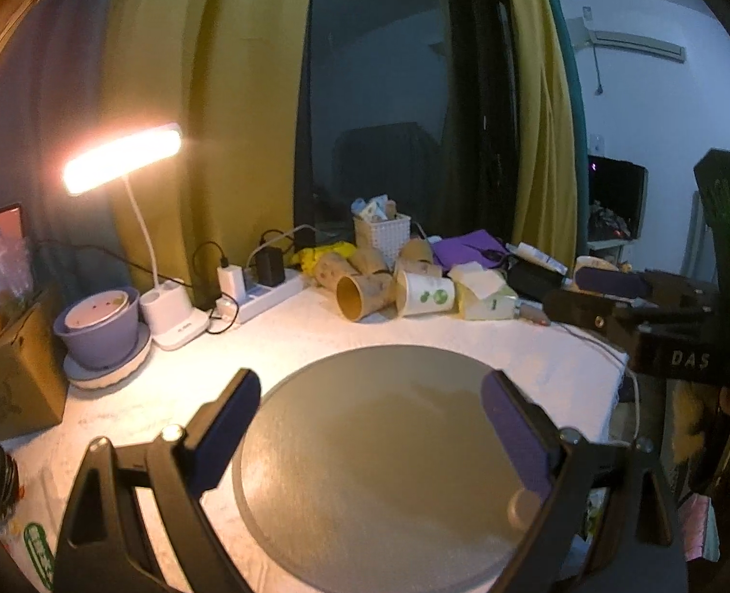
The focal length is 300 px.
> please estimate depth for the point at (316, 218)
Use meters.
0.693
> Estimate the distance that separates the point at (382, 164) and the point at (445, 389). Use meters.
0.708
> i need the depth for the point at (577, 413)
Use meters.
0.255
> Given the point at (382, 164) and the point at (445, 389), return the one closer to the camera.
point at (445, 389)
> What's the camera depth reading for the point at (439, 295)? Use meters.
0.448
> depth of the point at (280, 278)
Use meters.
0.541
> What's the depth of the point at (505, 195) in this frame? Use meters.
1.041
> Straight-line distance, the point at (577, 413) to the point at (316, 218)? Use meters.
0.653
